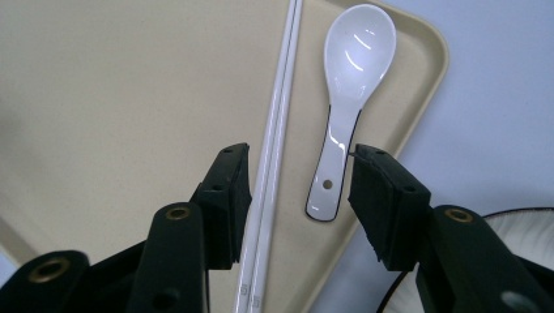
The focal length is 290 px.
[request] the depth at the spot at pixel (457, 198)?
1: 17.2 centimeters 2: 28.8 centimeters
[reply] 1
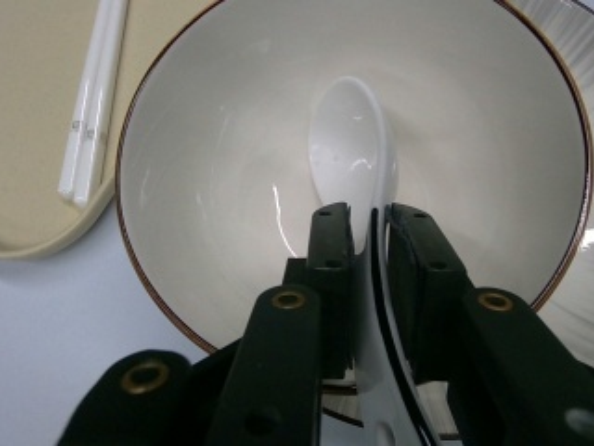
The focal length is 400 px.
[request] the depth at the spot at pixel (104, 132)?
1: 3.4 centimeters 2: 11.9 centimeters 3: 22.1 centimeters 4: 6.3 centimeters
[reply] 3
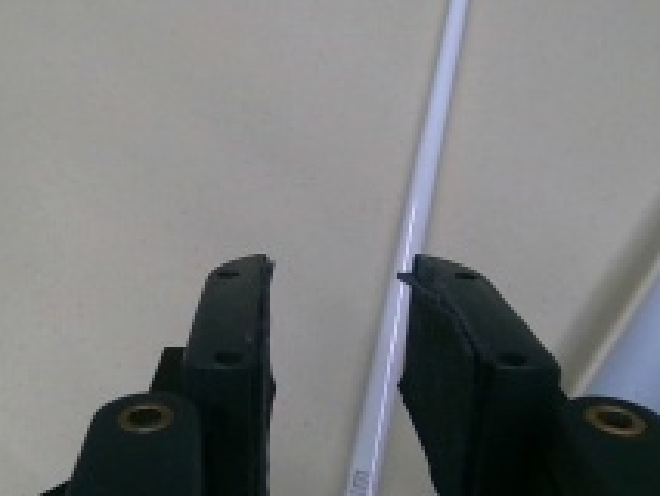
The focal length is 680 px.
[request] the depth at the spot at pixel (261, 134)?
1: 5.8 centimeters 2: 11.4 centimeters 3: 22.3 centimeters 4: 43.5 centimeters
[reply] 3
